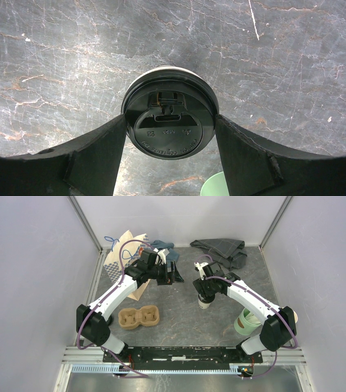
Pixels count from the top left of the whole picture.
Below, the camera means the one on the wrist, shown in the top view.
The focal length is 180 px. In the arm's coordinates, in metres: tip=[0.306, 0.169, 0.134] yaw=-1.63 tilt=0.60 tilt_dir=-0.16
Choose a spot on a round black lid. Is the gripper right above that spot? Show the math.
Round black lid: at (169, 122)
Where the gripper would land: (170, 118)
Offset right in the image ≈ -0.001 m
Offset up in the image ≈ -0.002 m
Image right, in the arm's axes = (cos(yaw), sin(yaw)) = (cos(-1.63), sin(-1.63)) = (-0.059, -0.998)
Image up, in the arm's axes = (-sin(yaw), cos(yaw)) = (0.998, -0.059)
Move = offset right * image right + offset up * image up = -0.001 * (-0.059, -0.998) + (-0.002) * (0.998, -0.059) = (-0.002, 0.001) m
New position = tip + move = (0.306, 0.169) + (-0.002, 0.001) = (0.304, 0.170) m
Length of the move = sqrt((-0.002)^2 + 0.001^2) = 0.002 m
Lined up (within 0.02 m)? 0.002 < 0.02, so yes
